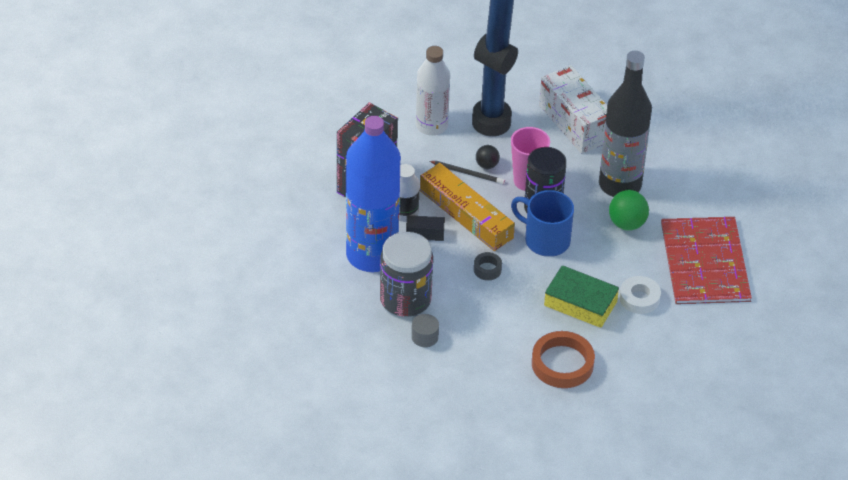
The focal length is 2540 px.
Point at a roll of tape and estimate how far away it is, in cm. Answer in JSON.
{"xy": [485, 272], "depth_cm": 423.2}
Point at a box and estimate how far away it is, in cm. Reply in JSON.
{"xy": [574, 108], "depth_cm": 442.6}
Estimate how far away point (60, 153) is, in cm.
441.8
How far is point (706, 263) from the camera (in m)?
4.273
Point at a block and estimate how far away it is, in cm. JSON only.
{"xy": [426, 226], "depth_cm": 428.5}
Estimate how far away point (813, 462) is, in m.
4.006
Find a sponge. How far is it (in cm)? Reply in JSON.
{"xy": [581, 296], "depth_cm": 417.8}
